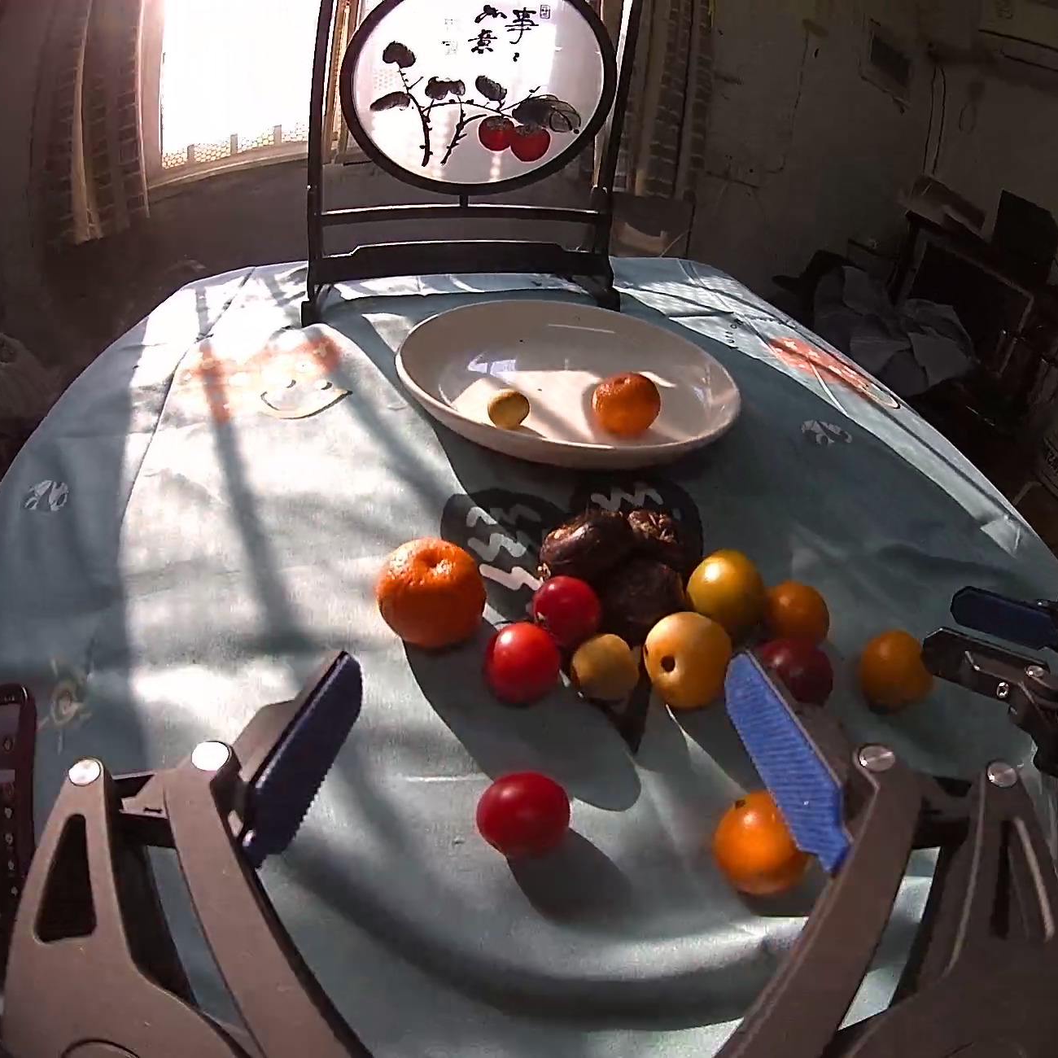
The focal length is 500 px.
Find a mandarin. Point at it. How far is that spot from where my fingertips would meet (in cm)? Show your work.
Where the fingertips would meet: at (541, 647), depth ≈ 13.1 cm
Mandarin: at (430, 592), depth ≈ 18.8 cm
Forward = object depth - fingertip depth = 18.8 - 13.1 = 5.7 cm
Right of the fingertips ≈ -4.3 cm
Down from the fingertips ≈ -0.5 cm
Straight-line distance = √(forward² + right² + down²) = √(5.7² + (-4.3)² + (-0.5)²) = 7.2 cm
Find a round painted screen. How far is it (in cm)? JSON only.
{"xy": [474, 94], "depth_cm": 39.8}
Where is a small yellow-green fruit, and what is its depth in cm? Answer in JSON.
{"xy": [508, 408], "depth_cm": 31.2}
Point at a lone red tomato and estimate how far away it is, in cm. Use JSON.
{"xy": [524, 815], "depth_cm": 13.6}
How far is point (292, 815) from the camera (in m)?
0.07
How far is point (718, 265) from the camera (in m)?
1.21
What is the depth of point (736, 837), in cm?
13.0
